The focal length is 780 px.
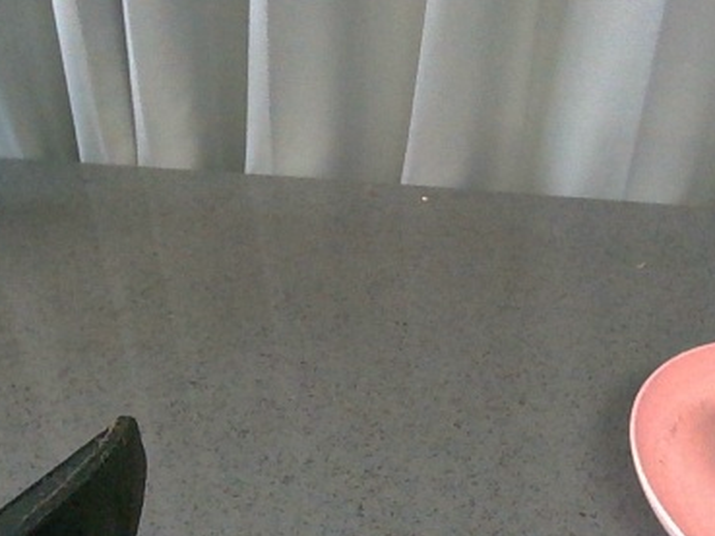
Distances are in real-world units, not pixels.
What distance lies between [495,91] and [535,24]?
6.8cm

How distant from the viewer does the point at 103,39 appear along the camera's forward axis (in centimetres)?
72.0

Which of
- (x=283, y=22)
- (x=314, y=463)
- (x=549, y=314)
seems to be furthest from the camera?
(x=283, y=22)

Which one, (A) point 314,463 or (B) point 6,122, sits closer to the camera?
(A) point 314,463

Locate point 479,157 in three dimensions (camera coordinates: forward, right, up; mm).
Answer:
(742, 117, 105)

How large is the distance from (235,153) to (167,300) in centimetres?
25.3

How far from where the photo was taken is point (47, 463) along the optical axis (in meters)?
0.434

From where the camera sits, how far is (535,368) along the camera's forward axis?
50.2cm

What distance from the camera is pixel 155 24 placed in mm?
695

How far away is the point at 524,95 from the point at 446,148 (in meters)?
0.085

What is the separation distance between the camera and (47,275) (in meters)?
0.618

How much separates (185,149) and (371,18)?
0.232 meters

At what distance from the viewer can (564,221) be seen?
27.20 inches

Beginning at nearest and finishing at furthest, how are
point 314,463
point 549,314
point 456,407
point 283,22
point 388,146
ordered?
point 314,463
point 456,407
point 549,314
point 283,22
point 388,146

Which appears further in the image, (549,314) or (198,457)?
(549,314)

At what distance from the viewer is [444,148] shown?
730 mm

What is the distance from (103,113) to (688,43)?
0.539 metres

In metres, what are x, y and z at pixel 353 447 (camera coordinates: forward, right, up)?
(0.440, -0.002, -0.103)

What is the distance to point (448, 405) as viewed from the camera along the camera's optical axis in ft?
1.543

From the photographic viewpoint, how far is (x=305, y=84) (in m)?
0.710

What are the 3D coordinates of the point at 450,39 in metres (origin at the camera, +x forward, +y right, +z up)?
(0.661, 0.080, 0.194)

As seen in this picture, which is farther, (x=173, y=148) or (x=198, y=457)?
(x=173, y=148)

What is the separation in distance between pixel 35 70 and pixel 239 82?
208 mm
